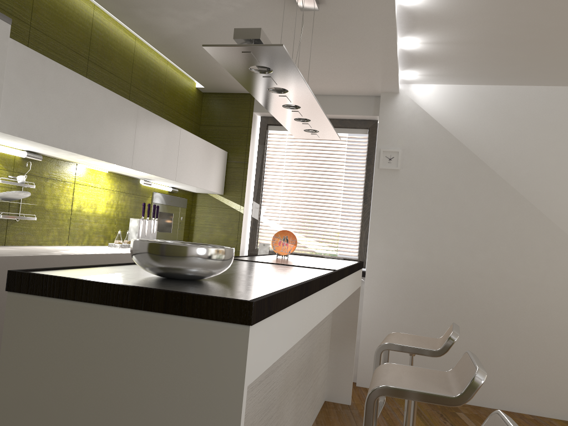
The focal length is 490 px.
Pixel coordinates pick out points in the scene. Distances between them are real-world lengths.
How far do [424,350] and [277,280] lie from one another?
1359 millimetres

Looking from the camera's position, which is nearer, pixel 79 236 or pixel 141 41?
pixel 79 236

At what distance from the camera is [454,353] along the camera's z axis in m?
4.22

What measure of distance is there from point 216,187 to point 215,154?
1.05 feet

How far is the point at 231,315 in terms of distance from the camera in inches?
43.6

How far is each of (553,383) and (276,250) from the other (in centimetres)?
260

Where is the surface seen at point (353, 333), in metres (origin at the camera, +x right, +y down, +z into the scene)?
(0.55, 0.96, 3.91)

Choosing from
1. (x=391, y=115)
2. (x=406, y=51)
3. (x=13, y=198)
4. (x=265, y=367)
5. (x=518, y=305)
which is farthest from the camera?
(x=391, y=115)

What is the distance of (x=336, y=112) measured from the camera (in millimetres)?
4720

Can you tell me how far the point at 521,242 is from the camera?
4153 mm

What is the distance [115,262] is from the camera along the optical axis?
2.95 meters

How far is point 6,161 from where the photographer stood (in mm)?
2678

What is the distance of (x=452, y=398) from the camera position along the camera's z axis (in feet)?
6.07

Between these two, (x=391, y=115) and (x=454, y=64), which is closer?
(x=454, y=64)

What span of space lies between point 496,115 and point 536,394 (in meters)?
2.36

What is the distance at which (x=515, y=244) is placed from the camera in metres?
4.16

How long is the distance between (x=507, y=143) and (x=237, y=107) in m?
2.55

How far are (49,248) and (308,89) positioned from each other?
1738mm

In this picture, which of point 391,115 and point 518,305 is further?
point 391,115

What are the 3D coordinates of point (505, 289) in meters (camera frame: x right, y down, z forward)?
(1.87, 0.65, 4.16)

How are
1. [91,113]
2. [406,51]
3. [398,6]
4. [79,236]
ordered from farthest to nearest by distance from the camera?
[406,51] > [79,236] > [398,6] > [91,113]

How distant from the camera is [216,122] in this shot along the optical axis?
16.4 ft

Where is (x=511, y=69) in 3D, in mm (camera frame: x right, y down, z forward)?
(1799, -1133, 3887)
